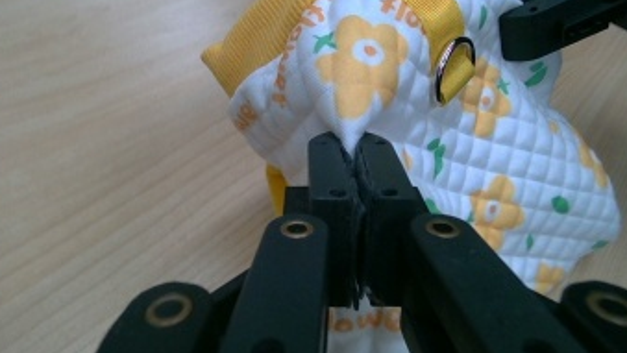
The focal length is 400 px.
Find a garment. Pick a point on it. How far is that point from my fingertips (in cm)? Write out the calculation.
Where the fingertips would meet: at (341, 165), depth ≈ 11.2 cm
Garment: at (326, 58), depth ≈ 10.9 cm
Forward = object depth − fingertip depth = 10.9 − 11.2 = -0.3 cm
Right of the fingertips ≈ -0.4 cm
Down from the fingertips ≈ -2.9 cm
Distance = √(forward² + right² + down²) = √((-0.3)² + (-0.4)² + (-2.9)²) = 2.9 cm
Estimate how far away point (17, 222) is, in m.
0.191
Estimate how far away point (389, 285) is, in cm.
8.0
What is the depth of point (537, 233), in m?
0.170
